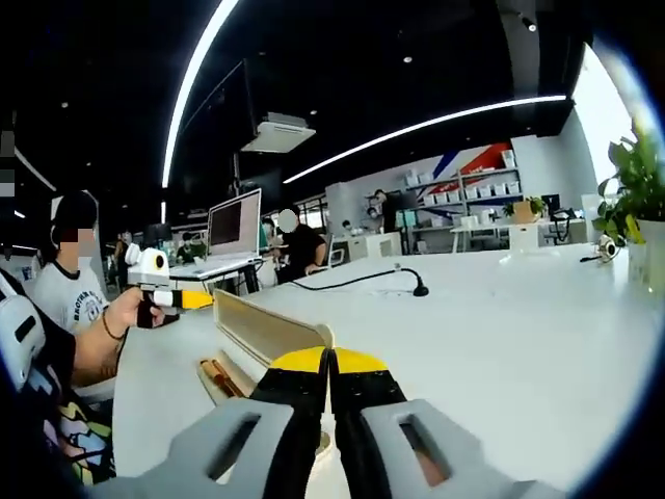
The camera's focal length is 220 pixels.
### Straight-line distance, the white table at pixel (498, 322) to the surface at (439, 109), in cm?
around 417.0 centimetres

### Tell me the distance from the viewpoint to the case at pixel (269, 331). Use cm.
around 18.9 centimetres

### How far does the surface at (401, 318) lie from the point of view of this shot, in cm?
around 36.4 centimetres

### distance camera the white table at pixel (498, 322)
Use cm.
around 25.0 centimetres

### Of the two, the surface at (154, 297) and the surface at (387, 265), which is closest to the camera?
the surface at (154, 297)

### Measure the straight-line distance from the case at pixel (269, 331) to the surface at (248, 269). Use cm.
around 73.1 centimetres

